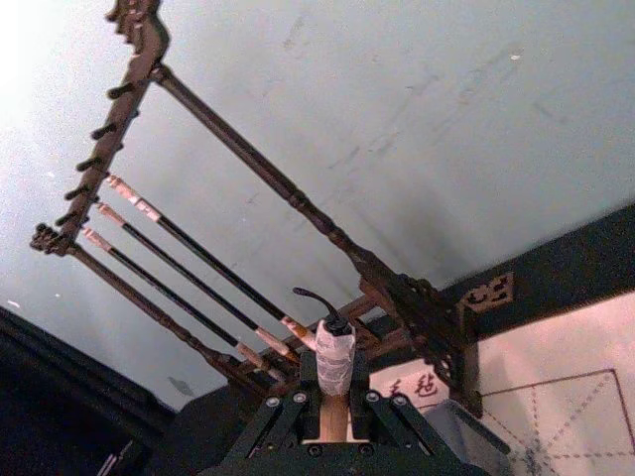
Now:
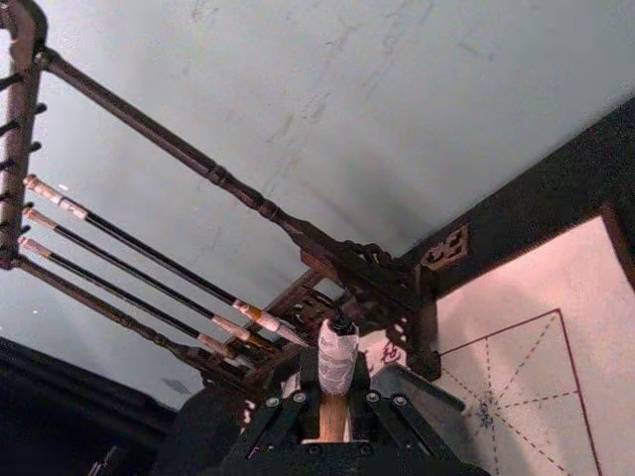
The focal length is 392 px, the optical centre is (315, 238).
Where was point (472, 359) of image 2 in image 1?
[517, 405]
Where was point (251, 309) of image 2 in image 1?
[298, 327]
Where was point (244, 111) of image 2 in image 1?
[313, 137]
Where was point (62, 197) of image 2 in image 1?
[139, 198]
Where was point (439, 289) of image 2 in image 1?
[481, 330]
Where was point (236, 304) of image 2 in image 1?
[284, 320]
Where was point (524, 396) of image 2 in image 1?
[575, 449]
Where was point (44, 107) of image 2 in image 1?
[138, 113]
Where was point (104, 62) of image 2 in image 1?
[188, 75]
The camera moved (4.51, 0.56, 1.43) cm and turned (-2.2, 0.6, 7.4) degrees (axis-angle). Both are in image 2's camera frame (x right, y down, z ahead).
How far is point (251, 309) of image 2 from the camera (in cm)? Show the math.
Match in image 1: (298, 327)
Lens distortion: small
Corrected for the turn = (298, 327) rotated by (2.2, -0.6, -7.4) degrees = (305, 313)
Disparity in x = 305 - 251 = 54 px
Pixels from centre = 305 - 315 = -10 px
Depth = (focal length · move right - pixels from centre · move ahead) / disparity = (392 · 4.51 - (-10) · 1.43) / 54 = (1767.92 - (-14.3)) / 54 = 1782.22 / 54 = 33.0 cm
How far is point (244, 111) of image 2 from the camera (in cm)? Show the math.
Match in image 1: (313, 137)
Lens distortion: small
Corrected for the turn = (313, 137) rotated by (2.2, -0.6, -7.4) degrees = (295, 122)
Disparity in x = 295 - 244 = 51 px
Pixels from centre = 295 - 315 = -20 px
Depth = (focal length · move right - pixels from centre · move ahead) / disparity = (392 · 4.51 - (-20) · 1.43) / 51 = (1767.92 - (-28.6)) / 51 = 1796.52 / 51 = 35.2 cm
